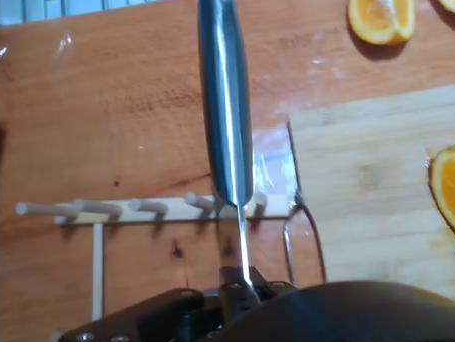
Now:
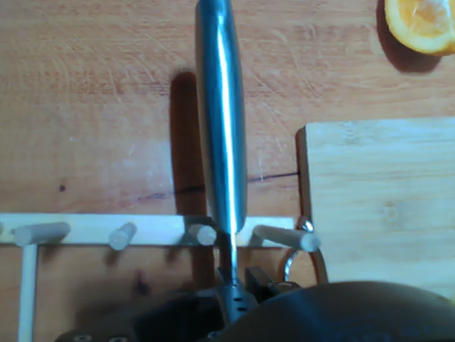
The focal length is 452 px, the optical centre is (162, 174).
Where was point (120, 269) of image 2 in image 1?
[162, 239]
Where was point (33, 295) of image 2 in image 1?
[102, 259]
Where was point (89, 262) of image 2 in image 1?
[140, 235]
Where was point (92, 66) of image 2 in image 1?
[130, 93]
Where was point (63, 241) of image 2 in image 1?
[119, 219]
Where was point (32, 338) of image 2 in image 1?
[104, 289]
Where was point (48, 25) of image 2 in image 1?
[98, 69]
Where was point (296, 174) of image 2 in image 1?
[289, 155]
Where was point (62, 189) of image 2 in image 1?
[117, 183]
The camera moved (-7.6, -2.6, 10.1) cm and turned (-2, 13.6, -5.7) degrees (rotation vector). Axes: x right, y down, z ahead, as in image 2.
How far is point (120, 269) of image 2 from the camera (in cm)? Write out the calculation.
Same point in image 1: (162, 239)
Lens distortion: small
Without the rotation = (162, 239) rotated by (2, -13.6, 5.7) degrees = (47, 219)
Shift in x = 47 − 120 = -73 px
Pixels from centre = 47 − 162 = -115 px
Depth = (focal length × move right − pixels from centre × move ahead) / shift = (452 × (-7.6) − (-115) × 10.1) / (-73) = (-3435.2 − (-1161.5)) / (-73) = -2273.7 / (-73) = 31.1 cm
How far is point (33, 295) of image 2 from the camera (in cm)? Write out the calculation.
Same point in image 1: (102, 259)
Lens distortion: small
Without the rotation = (102, 259) rotated by (2, -13.6, 5.7) degrees = (-20, 235)
Shift in y = 235 − 295 = -60 px
Pixels from centre = 235 − 174 = 61 px
Depth = (focal length × move down − pixels from centre × move ahead) / shift = (452 × (-2.6) − 61 × 10.1) / (-60) = (-1175.2 − 616.1) / (-60) = -1791.3 / (-60) = 29.9 cm
